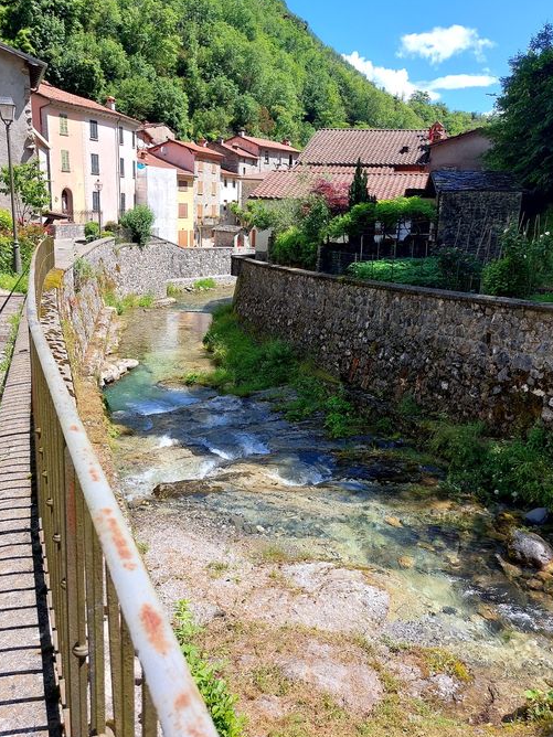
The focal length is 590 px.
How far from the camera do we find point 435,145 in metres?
25.8

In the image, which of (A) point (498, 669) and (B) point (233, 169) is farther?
(B) point (233, 169)

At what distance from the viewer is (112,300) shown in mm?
29047

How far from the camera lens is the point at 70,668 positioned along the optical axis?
2.30 meters

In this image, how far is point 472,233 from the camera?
772 inches

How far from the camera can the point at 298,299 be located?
2034 centimetres

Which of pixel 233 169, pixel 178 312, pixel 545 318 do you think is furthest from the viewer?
pixel 233 169

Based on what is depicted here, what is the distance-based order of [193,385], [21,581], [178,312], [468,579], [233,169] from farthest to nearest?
[233,169] → [178,312] → [193,385] → [468,579] → [21,581]

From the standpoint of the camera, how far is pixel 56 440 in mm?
2810

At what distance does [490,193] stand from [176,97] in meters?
58.4

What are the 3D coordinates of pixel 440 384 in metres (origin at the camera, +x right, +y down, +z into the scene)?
(3.87, 0.37, 13.82)

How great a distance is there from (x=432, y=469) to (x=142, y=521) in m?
5.95

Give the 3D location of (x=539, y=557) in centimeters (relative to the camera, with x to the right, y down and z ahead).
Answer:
(378, 272, 850)

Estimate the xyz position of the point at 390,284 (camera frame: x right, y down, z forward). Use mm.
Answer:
(3041, -2265, 15659)

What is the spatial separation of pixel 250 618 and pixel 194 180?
5281 centimetres

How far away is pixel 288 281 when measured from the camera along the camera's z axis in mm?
21106

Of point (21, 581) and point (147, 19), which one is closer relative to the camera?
point (21, 581)

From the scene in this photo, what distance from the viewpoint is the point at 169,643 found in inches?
47.3

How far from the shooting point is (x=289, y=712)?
5301mm

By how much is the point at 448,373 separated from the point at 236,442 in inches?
203

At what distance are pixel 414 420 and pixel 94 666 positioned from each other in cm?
1256

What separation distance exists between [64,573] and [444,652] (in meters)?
5.26

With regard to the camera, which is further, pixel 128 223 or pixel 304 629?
pixel 128 223
